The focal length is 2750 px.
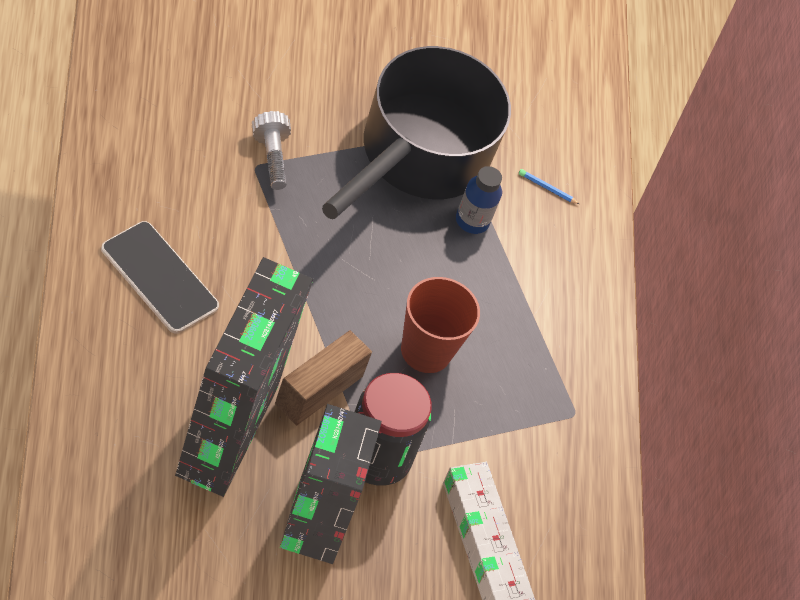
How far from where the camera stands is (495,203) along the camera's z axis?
3.355m

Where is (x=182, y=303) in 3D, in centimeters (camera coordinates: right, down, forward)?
(-25.7, 0.4, 324.3)

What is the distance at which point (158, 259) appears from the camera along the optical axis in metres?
3.270

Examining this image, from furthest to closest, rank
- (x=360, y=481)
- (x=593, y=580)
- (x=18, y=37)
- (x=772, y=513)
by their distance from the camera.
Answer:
(x=18, y=37) > (x=772, y=513) > (x=593, y=580) > (x=360, y=481)

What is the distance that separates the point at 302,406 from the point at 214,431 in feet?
0.544

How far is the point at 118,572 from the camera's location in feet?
9.967

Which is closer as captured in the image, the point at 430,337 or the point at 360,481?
the point at 360,481

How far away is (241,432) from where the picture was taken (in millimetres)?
3003

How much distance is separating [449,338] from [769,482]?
0.532 m

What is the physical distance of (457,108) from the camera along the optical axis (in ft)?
11.483

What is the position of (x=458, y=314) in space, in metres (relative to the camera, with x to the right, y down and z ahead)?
(0.069, 0.017, 3.260)

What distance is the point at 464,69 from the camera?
3452mm

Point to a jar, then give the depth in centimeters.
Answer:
[397,426], 307.2 centimeters

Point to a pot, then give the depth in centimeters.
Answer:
(429, 126), 347.4 centimeters

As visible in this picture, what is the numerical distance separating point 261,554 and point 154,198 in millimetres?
495

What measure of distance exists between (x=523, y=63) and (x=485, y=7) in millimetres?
99

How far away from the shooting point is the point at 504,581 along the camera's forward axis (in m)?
3.090

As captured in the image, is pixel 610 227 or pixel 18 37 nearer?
pixel 610 227

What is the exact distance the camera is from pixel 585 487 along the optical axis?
322.8cm
